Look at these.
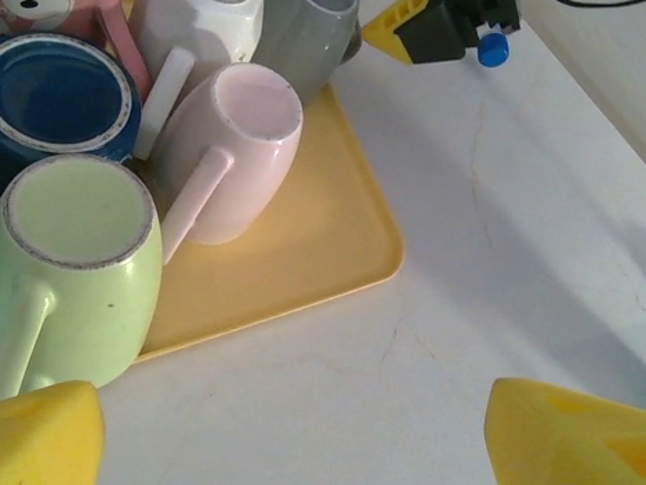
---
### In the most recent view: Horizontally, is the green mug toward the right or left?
Left

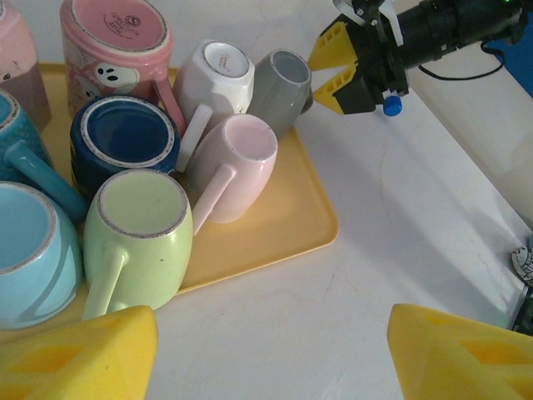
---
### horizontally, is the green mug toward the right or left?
Left

